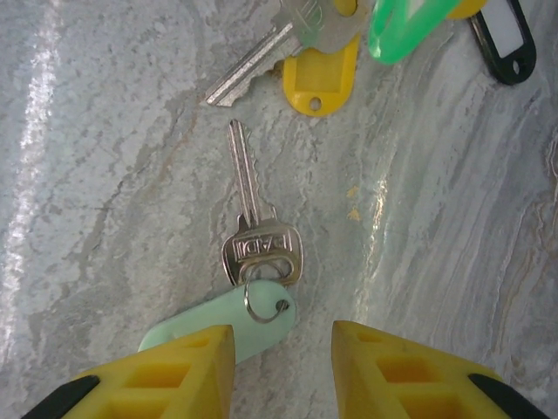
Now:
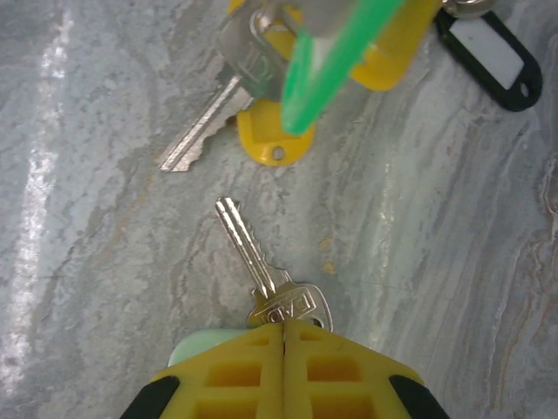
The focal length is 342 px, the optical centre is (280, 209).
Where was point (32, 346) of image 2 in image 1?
[84, 273]
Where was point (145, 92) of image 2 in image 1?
[192, 38]
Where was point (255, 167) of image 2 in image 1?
[291, 115]
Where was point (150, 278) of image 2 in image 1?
[192, 214]
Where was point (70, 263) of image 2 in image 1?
[119, 196]
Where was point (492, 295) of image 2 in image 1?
[498, 248]
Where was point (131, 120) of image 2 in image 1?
[178, 63]
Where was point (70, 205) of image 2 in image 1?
[120, 141]
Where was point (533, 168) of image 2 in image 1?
[541, 133]
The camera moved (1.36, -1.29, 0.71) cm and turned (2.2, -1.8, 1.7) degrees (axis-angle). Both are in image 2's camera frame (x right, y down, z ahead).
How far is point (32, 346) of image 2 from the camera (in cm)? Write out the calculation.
Match in image 1: (84, 273)
Lens distortion: small
With the camera's turn undone = (84, 273) rotated by (-2.2, 1.8, -1.7) degrees = (99, 291)
Shift in x = 99 − 32 = 67 px
Pixels from centre = 99 − 280 = -181 px
Depth = (focal length × move right − pixels from centre × move ahead) ÷ shift = (342 × 1.36 − (-181) × 0.71) ÷ 67 = (465.12 − (-128.51)) ÷ 67 = 593.63 ÷ 67 = 8.9 cm
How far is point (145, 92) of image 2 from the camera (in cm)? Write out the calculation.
Match in image 1: (192, 38)
Lens distortion: small
With the camera's turn undone = (192, 38) rotated by (-2.2, 1.8, -1.7) degrees = (200, 58)
Shift in x = 200 − 145 = 55 px
Pixels from centre = 200 − 280 = -80 px
Depth = (focal length × move right − pixels from centre × move ahead) ÷ shift = (342 × 1.36 − (-80) × 0.71) ÷ 55 = (465.12 − (-56.8)) ÷ 55 = 521.92 ÷ 55 = 9.5 cm
